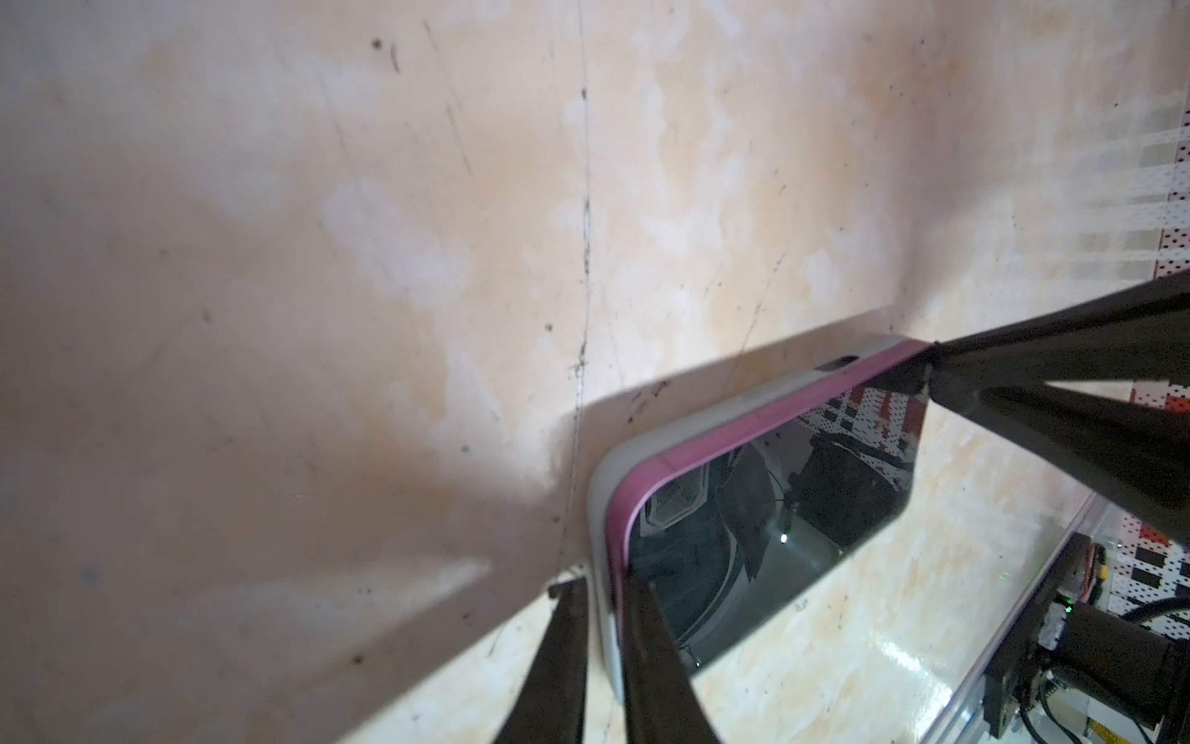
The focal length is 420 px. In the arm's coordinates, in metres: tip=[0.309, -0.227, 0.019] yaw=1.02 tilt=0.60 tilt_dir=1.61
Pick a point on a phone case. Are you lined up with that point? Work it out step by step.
Phone case: at (599, 515)
Where the gripper would land if lowered vertically: (589, 596)
Gap right in the image ≈ 0.003 m
Gap up in the image ≈ 0.018 m
Image right, in the arm's axes = (cos(yaw), sin(yaw)) = (cos(1.02), sin(1.02)) = (0.523, 0.852)
Image up, in the arm's axes = (-sin(yaw), cos(yaw)) = (-0.852, 0.523)
Move = gap right × image right + gap up × image up = 0.003 × (0.523, 0.852) + 0.018 × (-0.852, 0.523) = (-0.014, 0.012) m
Goal = tip + move = (0.309, -0.227) + (-0.014, 0.012) = (0.295, -0.215) m
Length of the move = √((-0.014)² + 0.012²) = 0.018 m
Lined up (within 0.02 m)? 0.018 < 0.02, so yes
